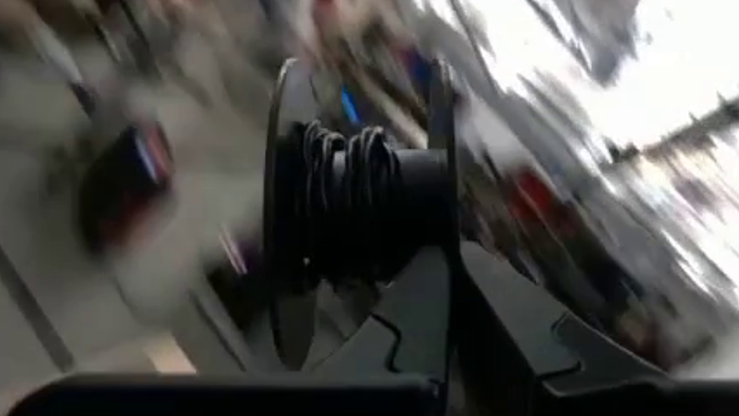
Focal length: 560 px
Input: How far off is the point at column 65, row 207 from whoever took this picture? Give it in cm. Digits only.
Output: 233
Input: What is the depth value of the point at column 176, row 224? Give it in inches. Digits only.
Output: 113
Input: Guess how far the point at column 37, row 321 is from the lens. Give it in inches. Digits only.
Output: 74
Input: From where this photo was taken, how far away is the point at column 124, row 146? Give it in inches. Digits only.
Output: 94
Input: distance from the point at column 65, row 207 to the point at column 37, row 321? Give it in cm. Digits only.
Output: 61
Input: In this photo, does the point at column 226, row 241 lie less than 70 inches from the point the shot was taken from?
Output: nope
